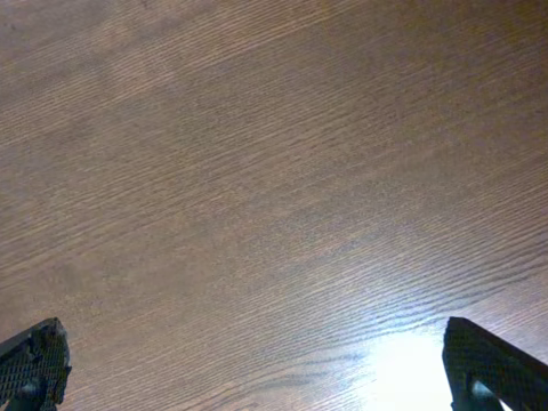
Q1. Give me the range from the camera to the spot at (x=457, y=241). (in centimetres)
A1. about 32.7 centimetres

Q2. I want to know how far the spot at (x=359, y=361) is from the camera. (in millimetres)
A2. about 311 millimetres

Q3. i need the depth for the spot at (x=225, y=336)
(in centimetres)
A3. about 29.9 centimetres

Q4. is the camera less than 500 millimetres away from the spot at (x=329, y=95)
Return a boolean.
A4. true

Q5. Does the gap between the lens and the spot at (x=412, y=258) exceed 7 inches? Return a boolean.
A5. true

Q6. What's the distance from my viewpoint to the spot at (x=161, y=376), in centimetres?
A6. about 29.1 centimetres

